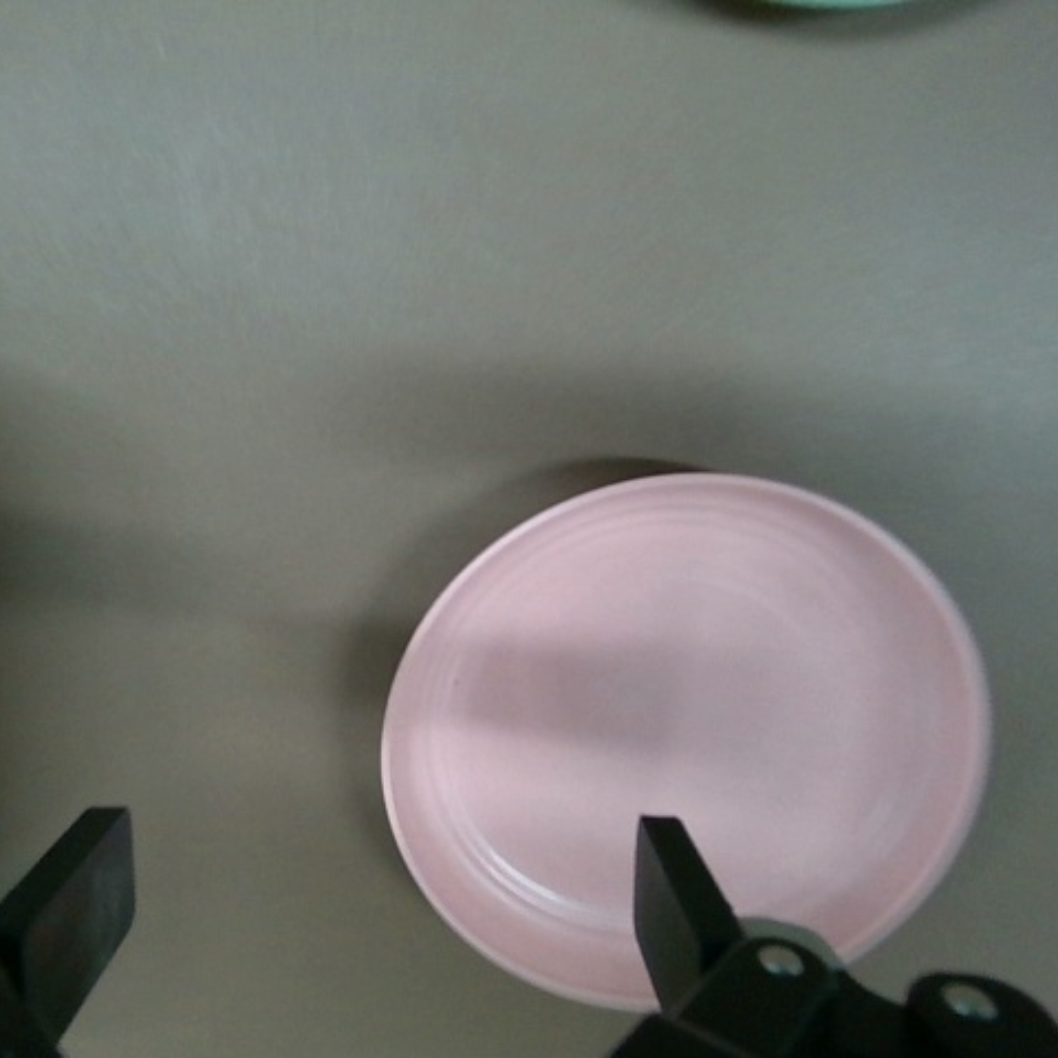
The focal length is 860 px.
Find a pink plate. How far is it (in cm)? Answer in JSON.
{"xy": [719, 651], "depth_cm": 29.5}
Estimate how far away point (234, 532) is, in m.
0.29
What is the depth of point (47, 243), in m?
0.27
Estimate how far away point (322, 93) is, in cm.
25.3
